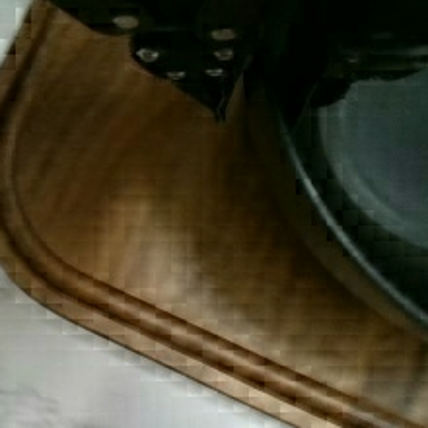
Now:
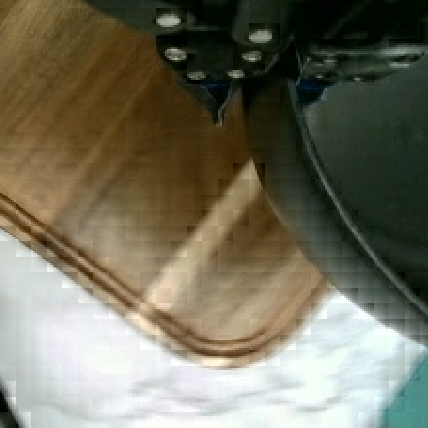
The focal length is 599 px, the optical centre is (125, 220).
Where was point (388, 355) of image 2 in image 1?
out of view
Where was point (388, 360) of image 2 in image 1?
out of view
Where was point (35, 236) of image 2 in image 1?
[344, 421]
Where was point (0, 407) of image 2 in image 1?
out of view
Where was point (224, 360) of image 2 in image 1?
out of view
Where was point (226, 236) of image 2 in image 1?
out of view
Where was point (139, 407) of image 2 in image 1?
out of view
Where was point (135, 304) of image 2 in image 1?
out of view
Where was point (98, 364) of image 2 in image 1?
out of view
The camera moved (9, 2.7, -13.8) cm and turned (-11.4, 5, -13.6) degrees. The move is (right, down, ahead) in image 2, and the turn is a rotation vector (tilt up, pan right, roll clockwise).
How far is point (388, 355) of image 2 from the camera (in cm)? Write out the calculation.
Same point in image 1: out of view, so can't triangulate
Depth ~ 38.8 cm
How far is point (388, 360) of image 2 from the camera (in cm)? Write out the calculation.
Same point in image 1: out of view, so can't triangulate
Depth ~ 38.9 cm
